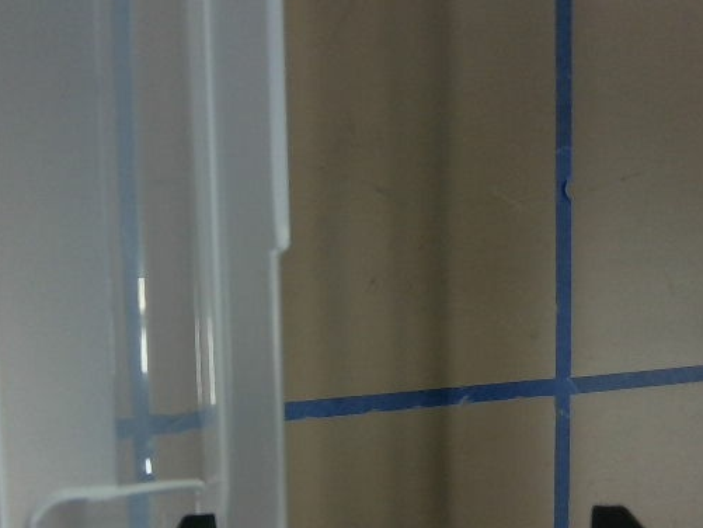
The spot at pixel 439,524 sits 36.4 centimeters from the camera.
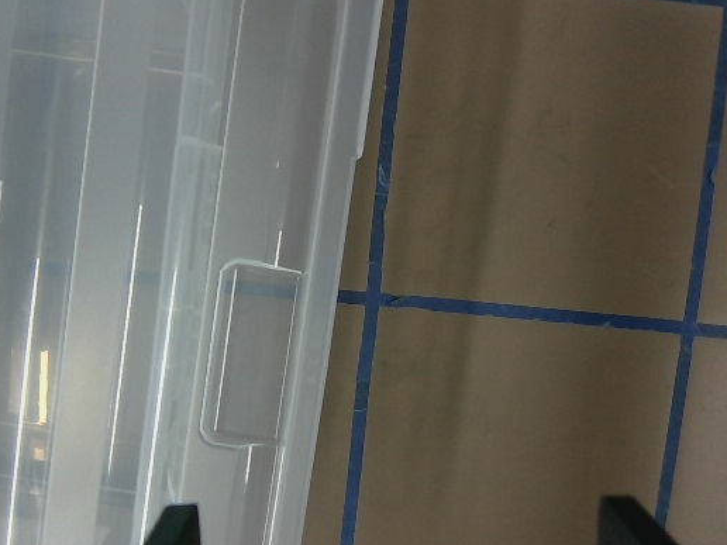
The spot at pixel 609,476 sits 50.1 centimeters from the camera.
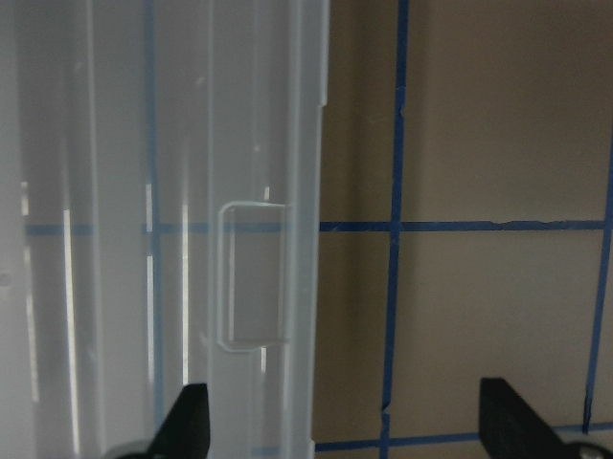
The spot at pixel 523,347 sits 48.9 centimeters from the camera.
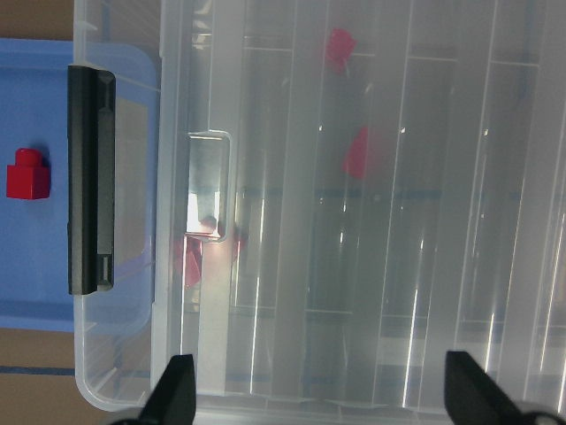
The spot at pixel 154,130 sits 44.3 centimeters from the camera.
